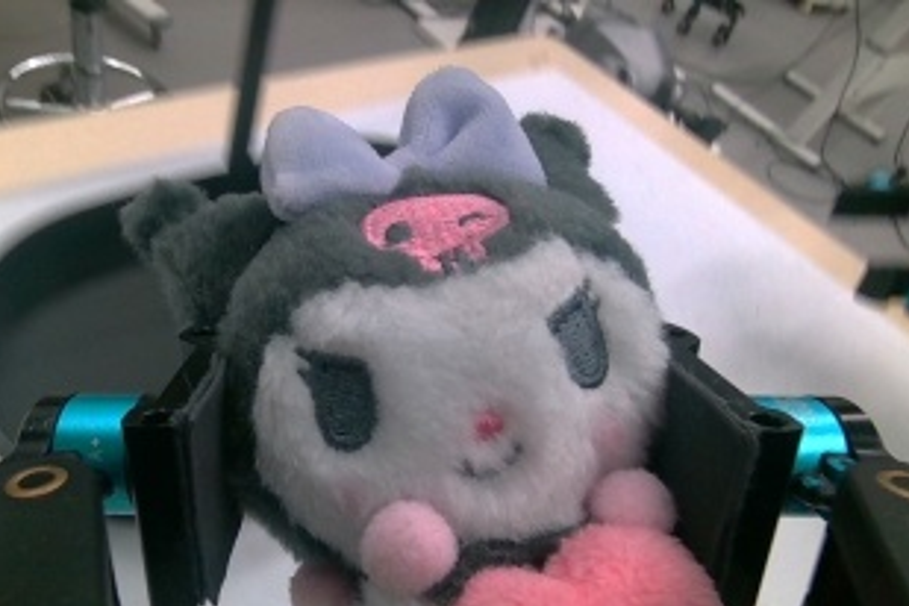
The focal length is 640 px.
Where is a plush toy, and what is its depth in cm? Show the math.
Position in the image: (413, 286)
Endpoints: (251, 513), (660, 340)
Span in the image = sqrt((660 - 251)**2 + (513 - 340)**2) = 444 px
Actual span ~ 6.2 cm
Distance = focal length * actual span / span in the image = 640 * 6.2 / 444 = 8.9 cm
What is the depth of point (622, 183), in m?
0.51
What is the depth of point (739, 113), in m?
2.52
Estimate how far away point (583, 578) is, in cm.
7.2
